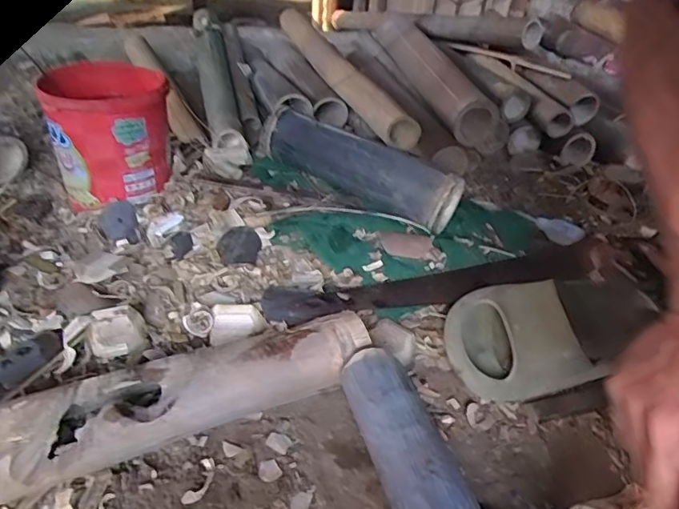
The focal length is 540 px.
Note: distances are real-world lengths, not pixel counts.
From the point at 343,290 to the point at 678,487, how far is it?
35.1cm

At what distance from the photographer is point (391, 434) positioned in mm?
392

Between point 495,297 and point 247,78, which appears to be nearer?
point 495,297

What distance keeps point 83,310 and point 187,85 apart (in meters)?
0.637

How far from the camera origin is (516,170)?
0.882m

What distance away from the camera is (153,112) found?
0.608 meters

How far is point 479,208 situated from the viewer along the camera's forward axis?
2.533 ft

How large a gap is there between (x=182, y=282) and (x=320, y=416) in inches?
8.32

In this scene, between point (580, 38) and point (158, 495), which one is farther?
point (580, 38)

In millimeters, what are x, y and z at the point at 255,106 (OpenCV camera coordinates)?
(-139, -246, 901)

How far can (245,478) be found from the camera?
1.342 feet

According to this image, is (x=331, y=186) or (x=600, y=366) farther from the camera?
(x=331, y=186)

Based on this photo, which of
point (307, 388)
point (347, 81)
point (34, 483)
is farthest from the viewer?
point (347, 81)

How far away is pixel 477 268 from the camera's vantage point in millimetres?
627

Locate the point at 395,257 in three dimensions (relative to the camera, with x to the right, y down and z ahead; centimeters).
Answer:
(6.4, 0.3, 61.1)

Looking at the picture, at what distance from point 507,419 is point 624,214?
17.88 inches

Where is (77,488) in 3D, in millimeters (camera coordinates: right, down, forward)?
(-184, 164, 379)

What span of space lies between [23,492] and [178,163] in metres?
0.411

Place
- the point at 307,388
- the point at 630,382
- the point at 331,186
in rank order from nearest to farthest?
1. the point at 630,382
2. the point at 307,388
3. the point at 331,186

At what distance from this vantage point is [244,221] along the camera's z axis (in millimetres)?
629

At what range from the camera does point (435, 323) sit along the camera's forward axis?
0.562m

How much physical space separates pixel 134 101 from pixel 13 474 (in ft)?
1.258

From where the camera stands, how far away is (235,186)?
666mm
